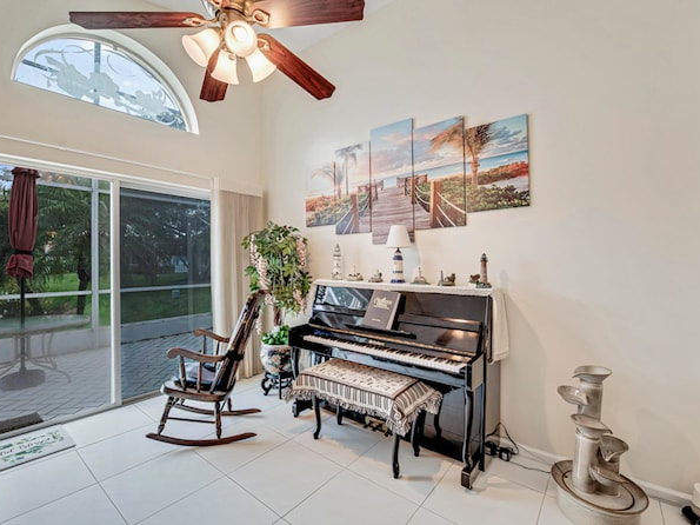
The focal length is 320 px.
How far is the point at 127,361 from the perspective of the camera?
10.3 ft

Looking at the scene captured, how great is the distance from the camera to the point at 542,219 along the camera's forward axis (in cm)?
218

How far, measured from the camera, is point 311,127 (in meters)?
3.49

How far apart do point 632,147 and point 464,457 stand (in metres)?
2.11

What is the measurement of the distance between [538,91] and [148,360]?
4.18 metres

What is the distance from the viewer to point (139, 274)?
3121 millimetres

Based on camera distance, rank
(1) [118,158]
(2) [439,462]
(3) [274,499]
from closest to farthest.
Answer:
(3) [274,499] → (2) [439,462] → (1) [118,158]

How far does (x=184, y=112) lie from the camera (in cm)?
342

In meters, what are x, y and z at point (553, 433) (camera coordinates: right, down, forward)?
(1.39, 1.17, 2.18)

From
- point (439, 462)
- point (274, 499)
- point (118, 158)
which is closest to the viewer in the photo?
point (274, 499)

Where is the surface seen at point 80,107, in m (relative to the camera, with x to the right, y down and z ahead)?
(-2.22, -1.28, 2.63)

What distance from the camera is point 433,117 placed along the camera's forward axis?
2.61 metres

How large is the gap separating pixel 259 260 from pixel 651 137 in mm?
3146

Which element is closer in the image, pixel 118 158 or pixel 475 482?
pixel 475 482

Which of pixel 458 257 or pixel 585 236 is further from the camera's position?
pixel 458 257

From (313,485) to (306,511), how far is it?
0.68 feet

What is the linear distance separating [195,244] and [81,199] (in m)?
1.05

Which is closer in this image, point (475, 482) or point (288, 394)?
point (475, 482)

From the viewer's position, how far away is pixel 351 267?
318cm

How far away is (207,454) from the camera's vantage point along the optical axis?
226 cm

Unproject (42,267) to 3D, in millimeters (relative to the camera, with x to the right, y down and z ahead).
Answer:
(-2529, 43, 2626)

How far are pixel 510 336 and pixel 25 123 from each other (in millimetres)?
3924

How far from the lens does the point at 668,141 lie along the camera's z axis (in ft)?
5.93
